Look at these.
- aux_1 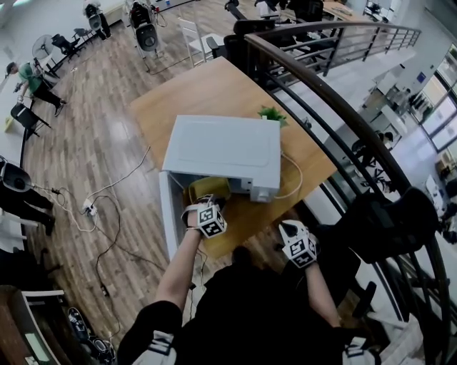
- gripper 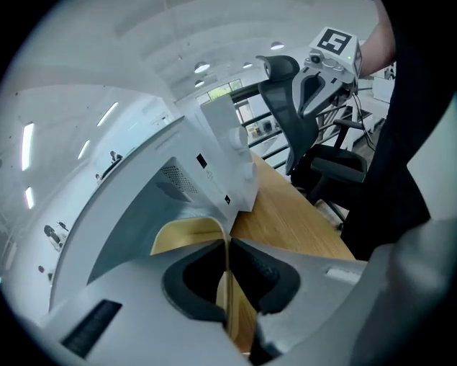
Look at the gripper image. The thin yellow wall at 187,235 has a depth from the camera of 15.3 cm.
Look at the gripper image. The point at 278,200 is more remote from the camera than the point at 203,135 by 13.4 cm.
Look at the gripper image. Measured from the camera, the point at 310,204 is 22.8 cm away.
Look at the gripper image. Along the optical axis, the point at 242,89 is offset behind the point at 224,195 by 31.2 cm.
